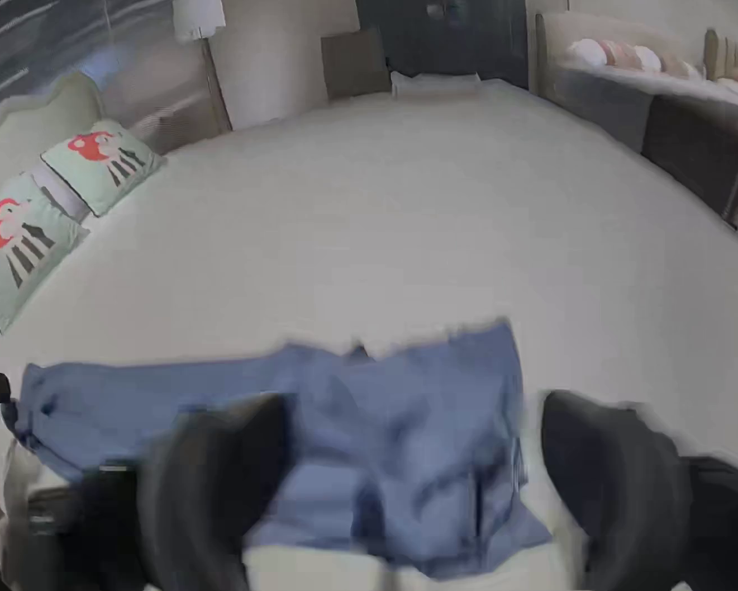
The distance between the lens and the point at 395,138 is 24.7 inches.
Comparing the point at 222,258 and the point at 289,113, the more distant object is the point at 289,113.
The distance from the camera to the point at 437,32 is 77.6 inches.
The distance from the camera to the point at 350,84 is 63.1 inches.
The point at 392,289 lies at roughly 12.1 inches from the camera.
